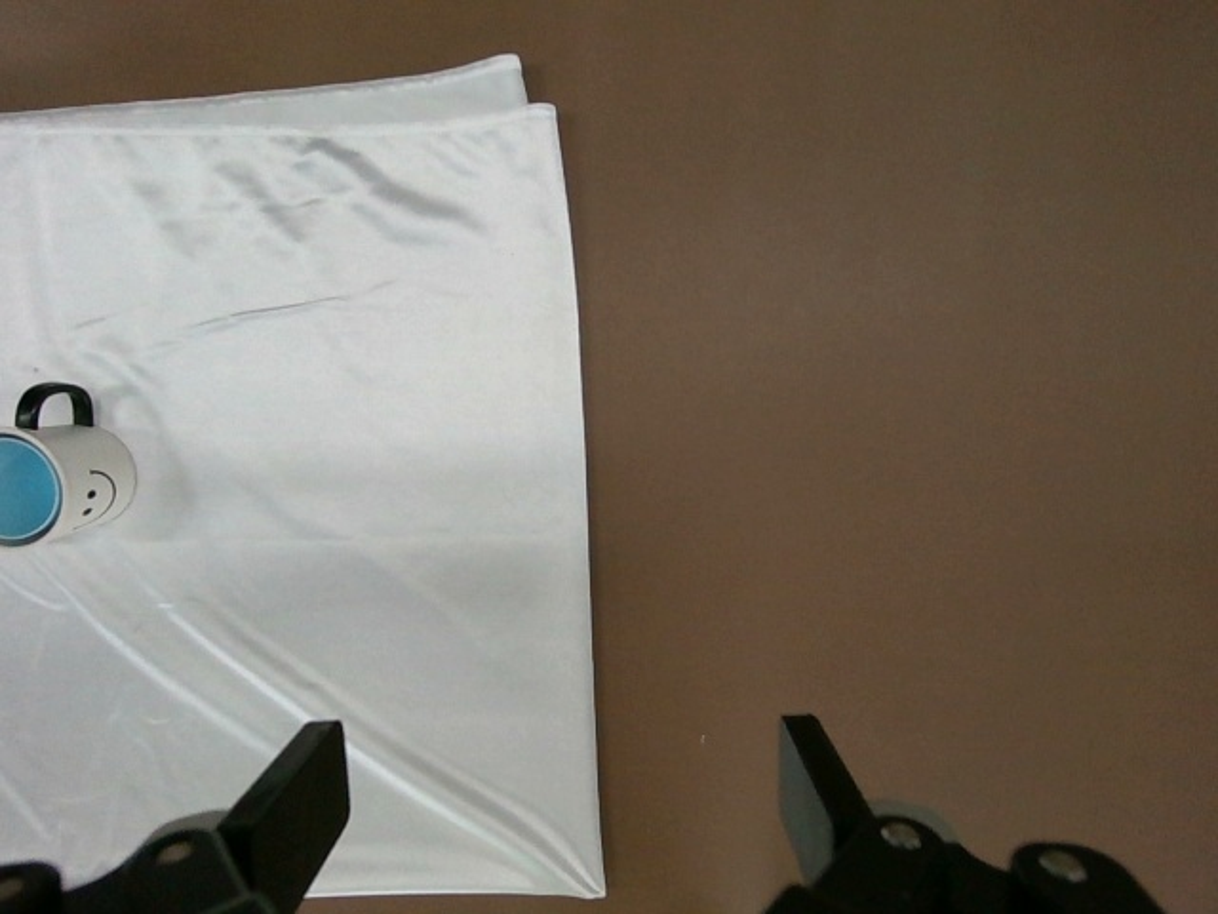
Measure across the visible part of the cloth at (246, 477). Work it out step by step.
True span ≈ 39.1 cm
Opposite edges: (63, 477), (585, 477)
Span in pixels = 585 − 63 = 522 px
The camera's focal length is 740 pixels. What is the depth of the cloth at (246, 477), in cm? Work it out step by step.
Depth = focal length × true span / span in pixels = 740 × 39.1 / 522 = 55.4 cm
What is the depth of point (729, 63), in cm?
56.7
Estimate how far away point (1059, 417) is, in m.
0.59
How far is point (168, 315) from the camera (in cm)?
61.1
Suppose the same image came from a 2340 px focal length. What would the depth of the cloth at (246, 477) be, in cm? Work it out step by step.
Depth = focal length × true span / span in pixels = 2340 × 39.1 / 522 = 175.3 cm
